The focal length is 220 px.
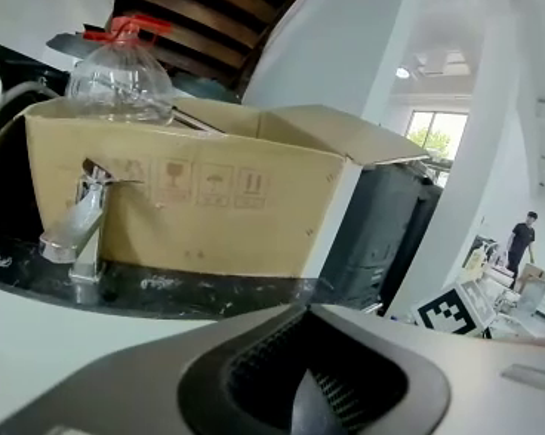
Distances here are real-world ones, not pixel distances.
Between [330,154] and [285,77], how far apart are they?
121.9 cm

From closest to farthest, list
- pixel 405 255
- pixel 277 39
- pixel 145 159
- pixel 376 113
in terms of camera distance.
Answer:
pixel 145 159 → pixel 376 113 → pixel 405 255 → pixel 277 39

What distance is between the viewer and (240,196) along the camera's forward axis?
360mm

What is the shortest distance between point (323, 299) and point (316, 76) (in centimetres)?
101.0

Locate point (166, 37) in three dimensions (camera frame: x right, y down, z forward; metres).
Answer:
(-0.899, -1.412, 1.420)

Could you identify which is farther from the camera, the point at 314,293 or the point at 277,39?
the point at 277,39

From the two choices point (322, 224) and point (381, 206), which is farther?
point (381, 206)

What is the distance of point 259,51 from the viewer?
1545 mm

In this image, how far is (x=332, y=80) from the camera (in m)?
0.84

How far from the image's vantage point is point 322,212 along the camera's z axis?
42.9 cm

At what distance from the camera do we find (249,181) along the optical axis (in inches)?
13.86

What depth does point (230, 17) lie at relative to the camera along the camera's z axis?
52.71 inches

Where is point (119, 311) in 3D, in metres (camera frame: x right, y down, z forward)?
(-0.203, 0.125, 0.262)

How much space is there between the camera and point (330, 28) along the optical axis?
36.21 inches

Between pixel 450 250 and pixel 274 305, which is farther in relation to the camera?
pixel 450 250

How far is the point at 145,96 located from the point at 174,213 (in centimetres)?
26.8

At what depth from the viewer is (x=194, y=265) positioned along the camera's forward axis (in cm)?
40.4

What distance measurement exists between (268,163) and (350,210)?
2.255 feet

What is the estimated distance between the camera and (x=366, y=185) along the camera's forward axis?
0.90 meters

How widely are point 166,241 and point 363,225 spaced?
0.80 m

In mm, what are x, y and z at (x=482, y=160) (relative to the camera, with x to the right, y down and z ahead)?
(1138, -300, 884)

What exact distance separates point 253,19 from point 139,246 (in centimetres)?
178.0

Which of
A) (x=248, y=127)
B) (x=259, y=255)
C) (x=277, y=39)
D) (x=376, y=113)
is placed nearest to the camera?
(x=259, y=255)
